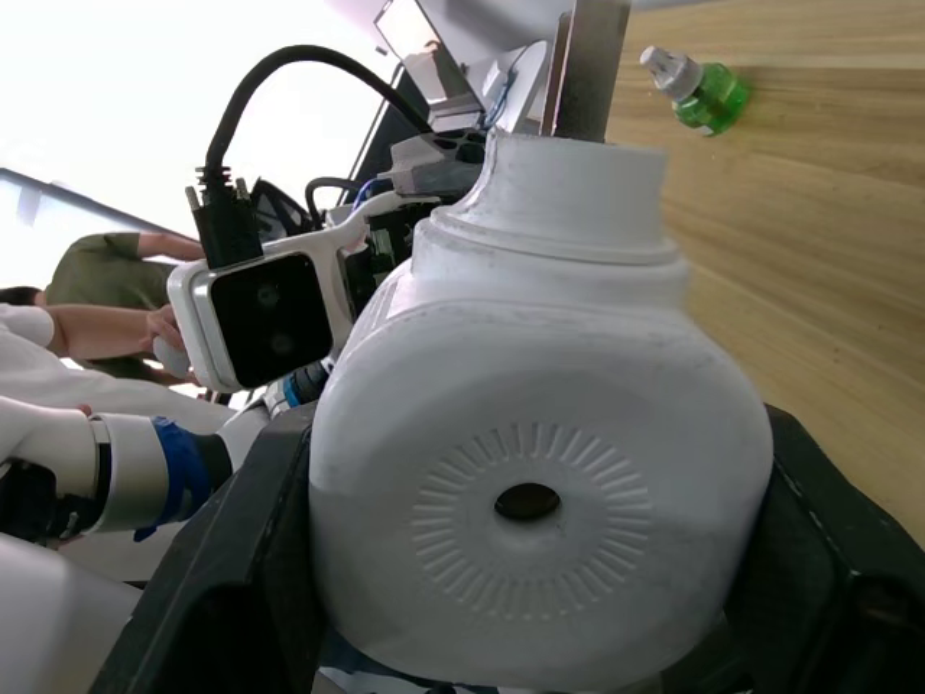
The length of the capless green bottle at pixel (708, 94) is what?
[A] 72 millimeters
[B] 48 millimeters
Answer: A
